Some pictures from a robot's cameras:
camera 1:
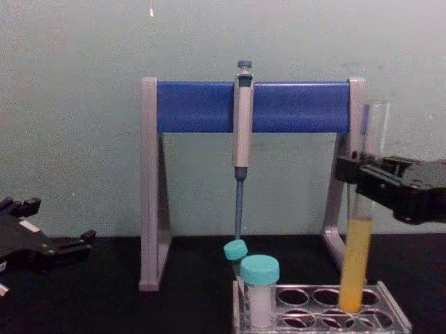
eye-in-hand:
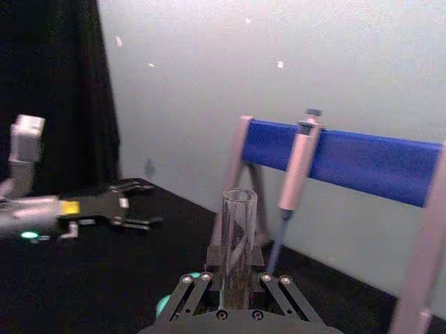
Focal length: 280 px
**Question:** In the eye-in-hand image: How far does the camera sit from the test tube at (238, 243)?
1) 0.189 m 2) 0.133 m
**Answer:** 2) 0.133 m

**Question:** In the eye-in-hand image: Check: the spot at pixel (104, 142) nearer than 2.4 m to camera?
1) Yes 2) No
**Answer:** 1) Yes

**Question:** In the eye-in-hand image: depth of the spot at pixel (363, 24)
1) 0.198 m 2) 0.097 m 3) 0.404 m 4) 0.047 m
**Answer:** 3) 0.404 m

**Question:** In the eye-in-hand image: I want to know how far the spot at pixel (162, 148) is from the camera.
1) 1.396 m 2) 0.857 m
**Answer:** 2) 0.857 m

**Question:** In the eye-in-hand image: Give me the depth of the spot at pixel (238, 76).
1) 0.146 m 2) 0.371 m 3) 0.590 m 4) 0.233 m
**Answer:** 3) 0.590 m

